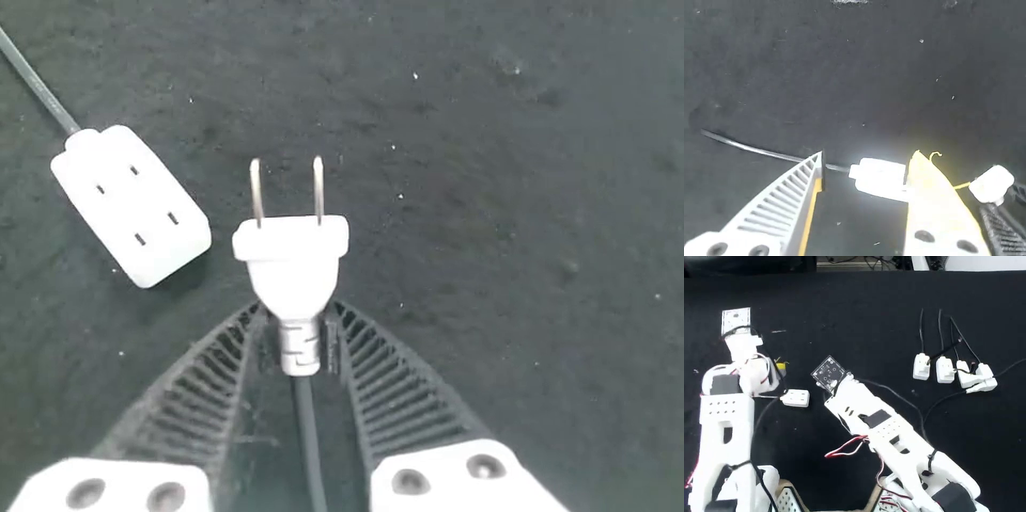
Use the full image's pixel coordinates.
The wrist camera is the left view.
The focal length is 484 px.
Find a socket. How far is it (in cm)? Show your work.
Location: (130, 203)
Edges: (78, 131), (182, 266)
Size in pixels = √((182 - 78)² + (266 - 131)²) = 170 px
Real size ≈ 5.6 cm
Distance = focal length × real size / size in pixels = 484 × 5.6 / 170 = 15.9 cm
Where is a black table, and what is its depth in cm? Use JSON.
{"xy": [512, 160], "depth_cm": 22.2}
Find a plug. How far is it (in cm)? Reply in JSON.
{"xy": [291, 256], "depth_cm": 10.9}
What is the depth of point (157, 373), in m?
0.16
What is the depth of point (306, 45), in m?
0.22
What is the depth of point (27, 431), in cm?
14.8
